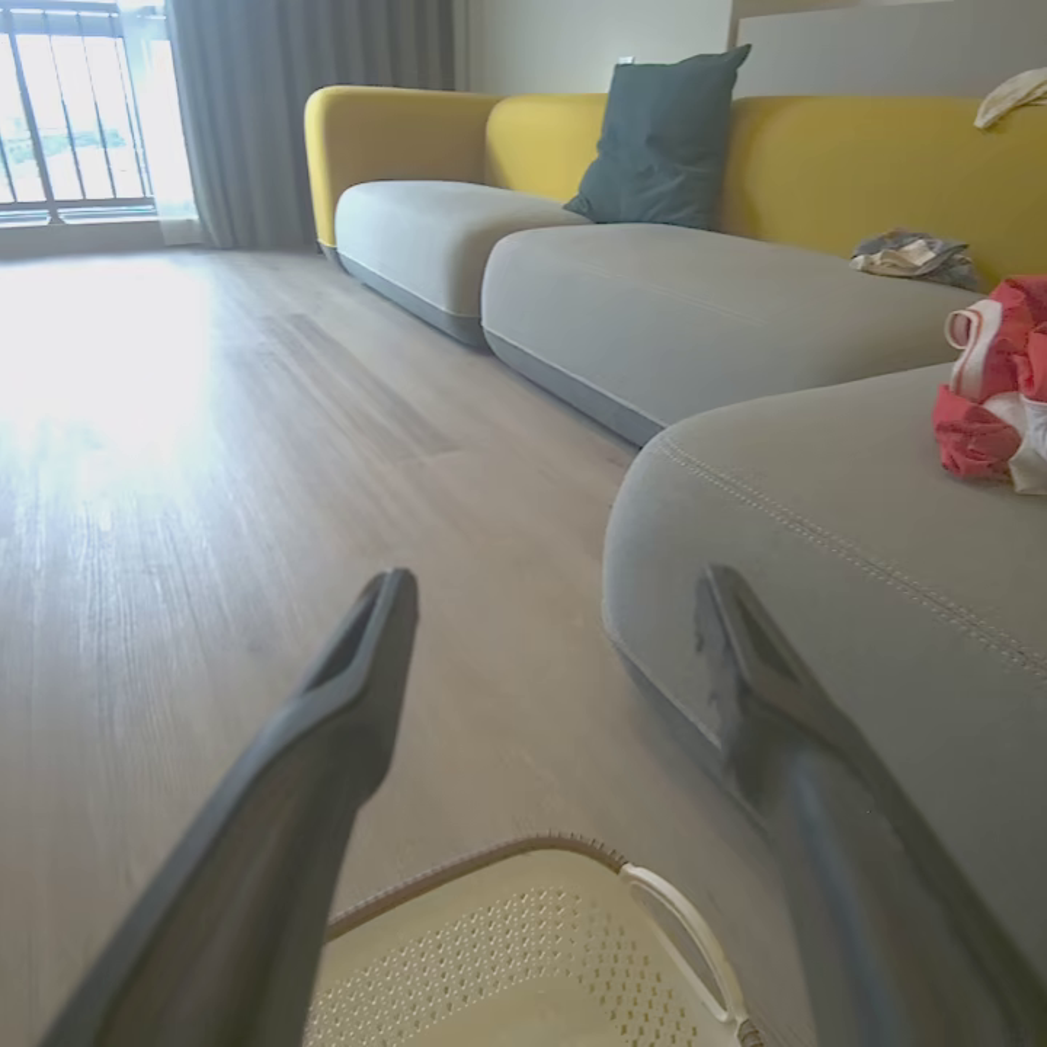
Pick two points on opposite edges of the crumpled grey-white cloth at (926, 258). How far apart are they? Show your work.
Physical span ≈ 20.1 cm
Opposite edges: (855, 246), (974, 266)
Apparent span = √((974 − 855)² + (266 − 246)²) = 121 px
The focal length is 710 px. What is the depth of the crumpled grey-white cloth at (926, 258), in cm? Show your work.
Distance from the camera = focal length × physical span / apparent span = 710 × 20.1 / 121 = 117.9 cm
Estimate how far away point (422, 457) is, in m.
1.363
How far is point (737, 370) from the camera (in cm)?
110.4
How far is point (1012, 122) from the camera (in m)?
1.234
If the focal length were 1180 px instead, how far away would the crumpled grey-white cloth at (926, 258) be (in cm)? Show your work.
Distance from the camera = focal length × physical span / apparent span = 1180 × 20.1 / 121 = 196.0 cm
